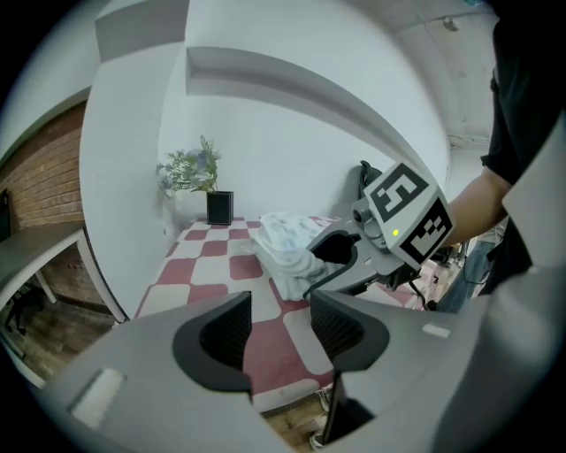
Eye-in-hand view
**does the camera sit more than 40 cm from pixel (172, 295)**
No.

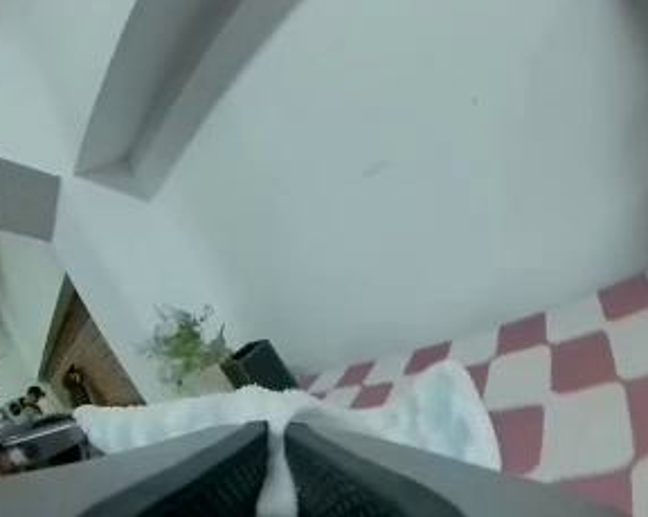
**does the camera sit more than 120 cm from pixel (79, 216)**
No.

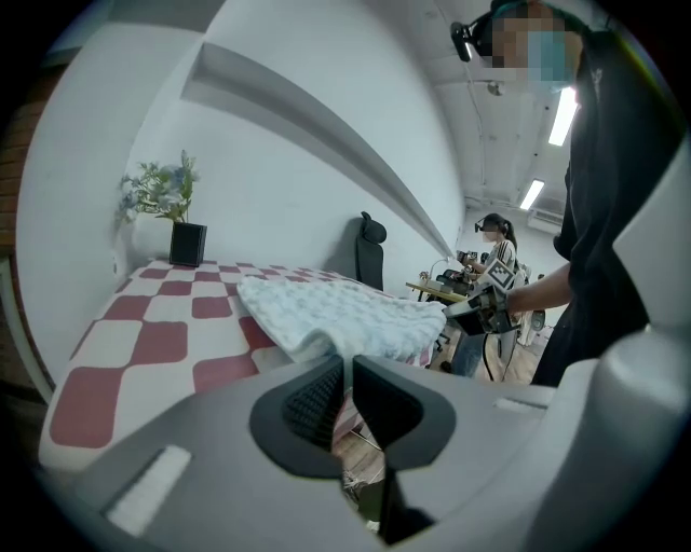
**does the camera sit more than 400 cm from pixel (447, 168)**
No.

